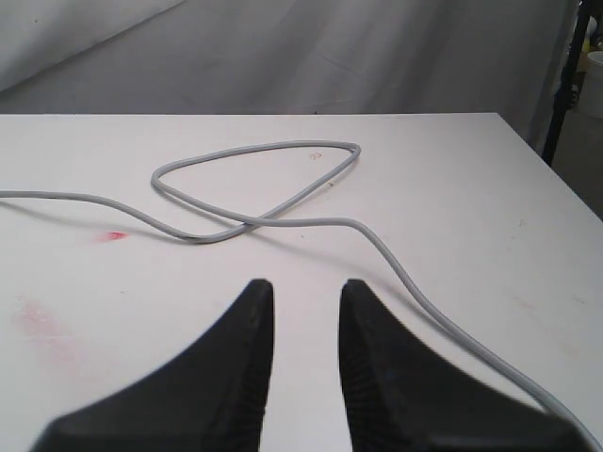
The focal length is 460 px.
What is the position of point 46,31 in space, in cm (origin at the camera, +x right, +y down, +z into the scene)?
(-44.3, -30.2, 81.8)

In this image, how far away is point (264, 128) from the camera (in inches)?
24.68

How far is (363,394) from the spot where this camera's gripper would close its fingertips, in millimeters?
35

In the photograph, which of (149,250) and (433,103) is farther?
(433,103)

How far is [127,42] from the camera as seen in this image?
2.785 ft

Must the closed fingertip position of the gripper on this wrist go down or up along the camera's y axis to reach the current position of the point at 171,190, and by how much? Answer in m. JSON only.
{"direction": "up", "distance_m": 0.048}

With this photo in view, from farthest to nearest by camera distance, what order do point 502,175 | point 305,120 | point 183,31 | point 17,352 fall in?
1. point 183,31
2. point 305,120
3. point 502,175
4. point 17,352

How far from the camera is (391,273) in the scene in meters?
0.391

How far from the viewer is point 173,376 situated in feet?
0.232

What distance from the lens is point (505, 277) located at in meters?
0.389

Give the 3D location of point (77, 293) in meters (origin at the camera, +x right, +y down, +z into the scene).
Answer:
(-0.174, 0.070, 0.367)

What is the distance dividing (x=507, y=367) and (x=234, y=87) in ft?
2.416

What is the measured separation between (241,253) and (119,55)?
0.619 m

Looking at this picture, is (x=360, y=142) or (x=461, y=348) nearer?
(x=461, y=348)

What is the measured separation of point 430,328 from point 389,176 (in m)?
0.220

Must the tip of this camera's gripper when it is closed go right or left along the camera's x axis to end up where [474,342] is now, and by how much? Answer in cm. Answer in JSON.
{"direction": "right", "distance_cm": 11.9}

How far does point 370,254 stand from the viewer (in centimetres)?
41.1

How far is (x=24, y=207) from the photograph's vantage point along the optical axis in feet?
1.524

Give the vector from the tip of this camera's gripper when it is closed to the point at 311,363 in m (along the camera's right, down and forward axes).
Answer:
(0.006, 0.074, 0.196)

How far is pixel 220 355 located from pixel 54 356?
0.968ft

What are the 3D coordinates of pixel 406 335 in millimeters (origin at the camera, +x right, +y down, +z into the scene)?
(20, 25, 87)

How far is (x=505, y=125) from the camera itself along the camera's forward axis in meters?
0.640

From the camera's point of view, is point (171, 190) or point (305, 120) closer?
point (171, 190)

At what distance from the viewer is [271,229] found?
439 millimetres

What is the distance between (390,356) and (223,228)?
1.219 feet

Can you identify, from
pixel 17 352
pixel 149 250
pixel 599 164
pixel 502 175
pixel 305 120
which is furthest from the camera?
pixel 599 164

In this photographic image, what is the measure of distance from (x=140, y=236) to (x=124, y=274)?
1.98 inches
